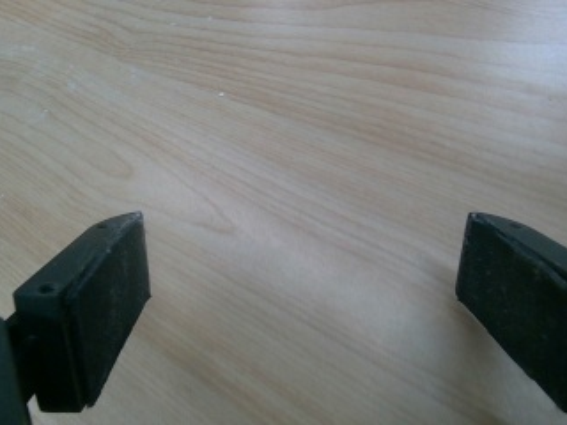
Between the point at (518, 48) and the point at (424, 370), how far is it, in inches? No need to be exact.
Around 5 in, point to point.
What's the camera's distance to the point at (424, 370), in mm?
Looks like 97 mm.
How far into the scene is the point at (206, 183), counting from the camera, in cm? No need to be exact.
Estimated at 13 cm.
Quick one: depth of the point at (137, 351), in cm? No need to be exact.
Its depth is about 11 cm.
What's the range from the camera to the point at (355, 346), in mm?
It's about 102 mm away.
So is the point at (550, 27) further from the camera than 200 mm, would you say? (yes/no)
no
